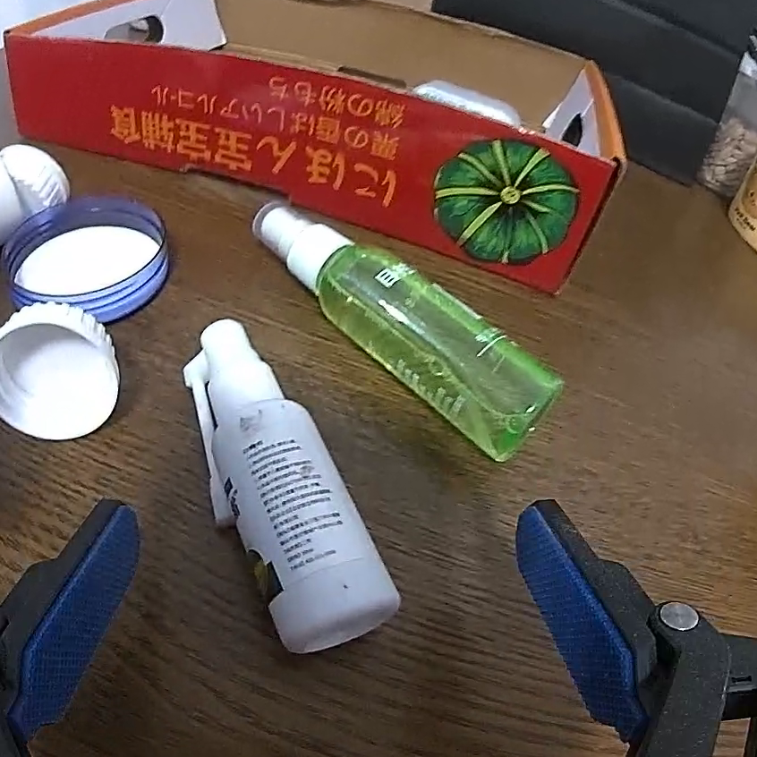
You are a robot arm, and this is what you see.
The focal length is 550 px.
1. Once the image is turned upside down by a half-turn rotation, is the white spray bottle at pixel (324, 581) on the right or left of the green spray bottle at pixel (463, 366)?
right
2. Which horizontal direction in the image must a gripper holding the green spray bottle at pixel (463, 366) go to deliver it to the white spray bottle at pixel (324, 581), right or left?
left
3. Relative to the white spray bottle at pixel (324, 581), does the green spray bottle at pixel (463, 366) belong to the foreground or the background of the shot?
the background
